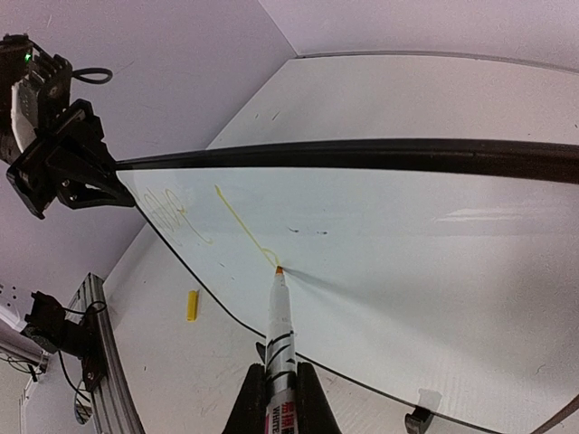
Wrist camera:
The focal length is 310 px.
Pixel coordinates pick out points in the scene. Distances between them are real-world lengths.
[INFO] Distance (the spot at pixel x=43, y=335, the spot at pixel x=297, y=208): 0.546 m
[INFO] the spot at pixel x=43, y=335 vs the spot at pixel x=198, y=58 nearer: the spot at pixel x=43, y=335
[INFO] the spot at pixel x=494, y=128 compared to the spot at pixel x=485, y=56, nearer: the spot at pixel x=494, y=128
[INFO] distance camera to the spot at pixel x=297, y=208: 0.100 m
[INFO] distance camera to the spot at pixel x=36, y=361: 0.574 m
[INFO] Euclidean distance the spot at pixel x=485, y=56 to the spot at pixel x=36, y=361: 1.158 m
